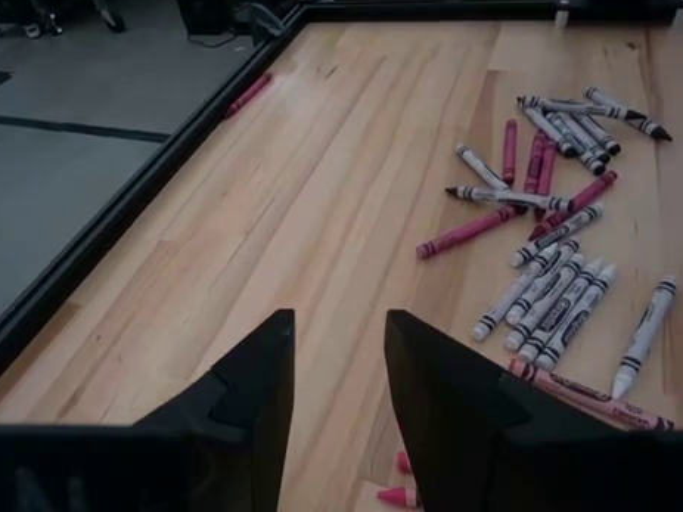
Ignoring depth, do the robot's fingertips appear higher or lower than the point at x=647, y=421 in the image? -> Higher.
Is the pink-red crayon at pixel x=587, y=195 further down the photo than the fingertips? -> No.
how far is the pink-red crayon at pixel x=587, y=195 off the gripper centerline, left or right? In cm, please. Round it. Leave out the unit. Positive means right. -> 19
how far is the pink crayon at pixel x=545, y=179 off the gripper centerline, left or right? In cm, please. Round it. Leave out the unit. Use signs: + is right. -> 17
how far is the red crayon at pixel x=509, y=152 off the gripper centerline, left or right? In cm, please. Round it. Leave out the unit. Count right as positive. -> 16
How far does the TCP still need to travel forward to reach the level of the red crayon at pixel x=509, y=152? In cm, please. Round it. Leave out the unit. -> 29
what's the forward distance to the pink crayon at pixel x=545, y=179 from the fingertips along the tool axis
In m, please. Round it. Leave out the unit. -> 0.25
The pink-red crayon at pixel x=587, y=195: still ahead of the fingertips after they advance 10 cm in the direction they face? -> Yes.
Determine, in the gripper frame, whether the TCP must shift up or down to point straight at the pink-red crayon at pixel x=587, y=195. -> down
